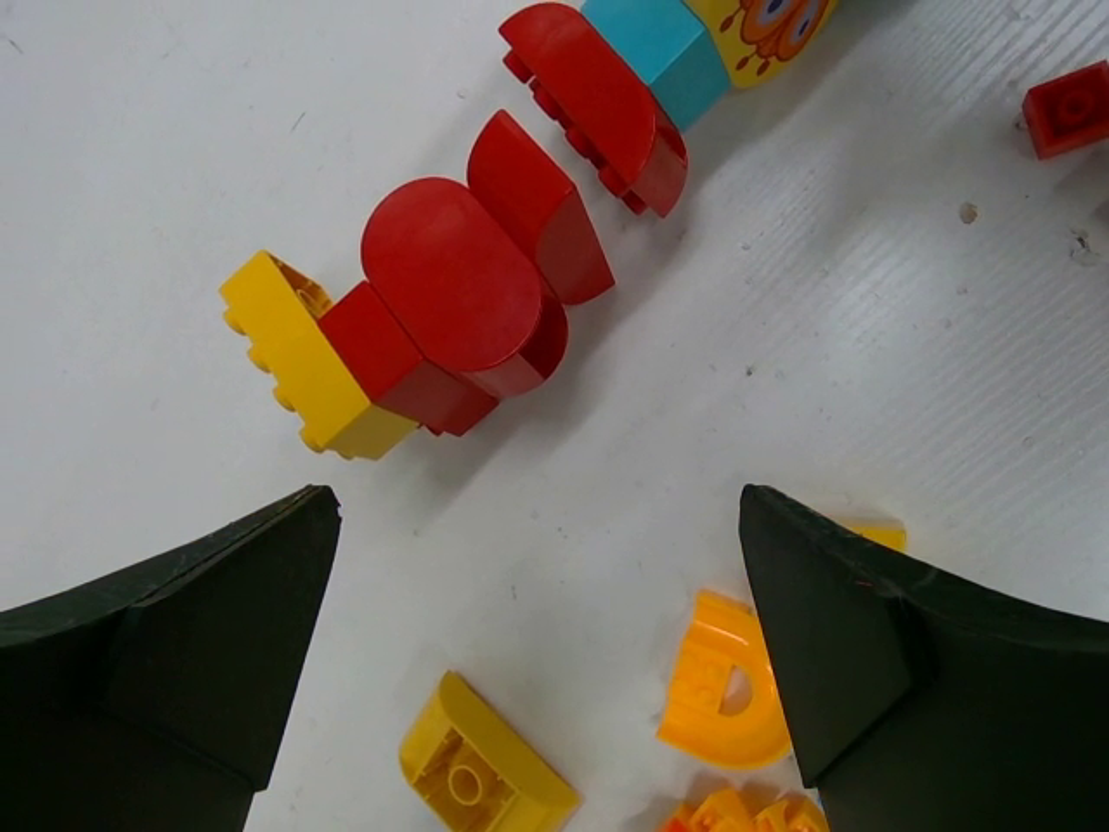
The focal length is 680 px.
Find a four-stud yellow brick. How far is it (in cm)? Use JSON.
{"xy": [274, 307], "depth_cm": 19.6}
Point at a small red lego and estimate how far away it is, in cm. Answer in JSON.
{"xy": [614, 122], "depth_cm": 17.2}
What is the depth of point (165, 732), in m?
0.088
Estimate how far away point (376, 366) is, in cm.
18.5
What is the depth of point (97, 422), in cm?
34.2
